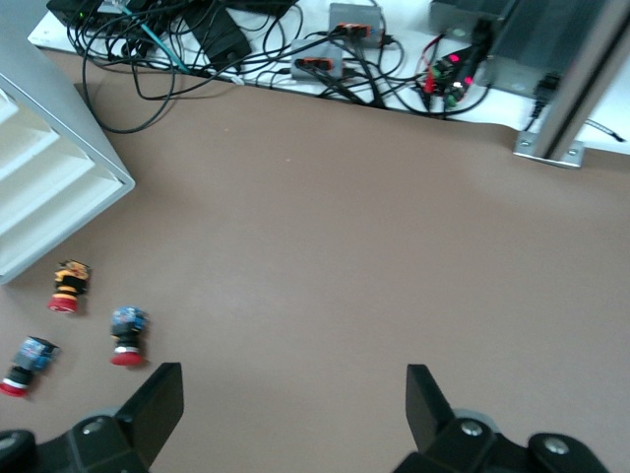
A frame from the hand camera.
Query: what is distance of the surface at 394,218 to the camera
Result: 0.536 m
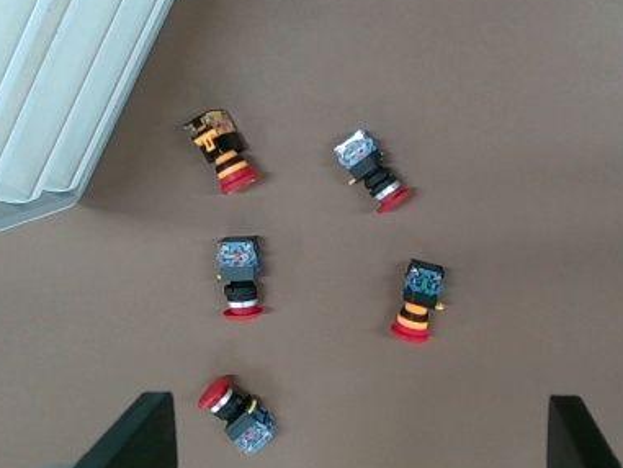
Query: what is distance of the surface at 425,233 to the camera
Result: 0.623 m
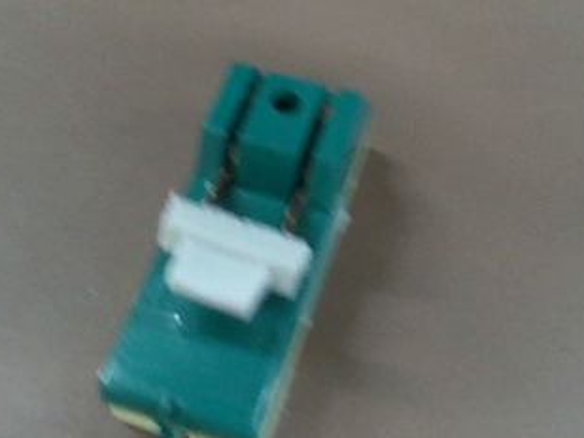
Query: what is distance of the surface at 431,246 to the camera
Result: 0.243 m
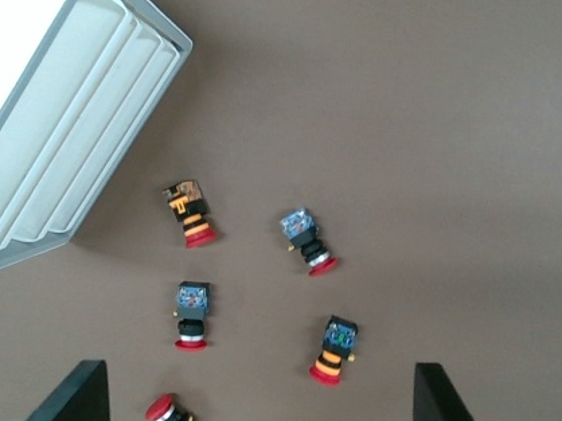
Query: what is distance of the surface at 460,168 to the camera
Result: 0.614 m
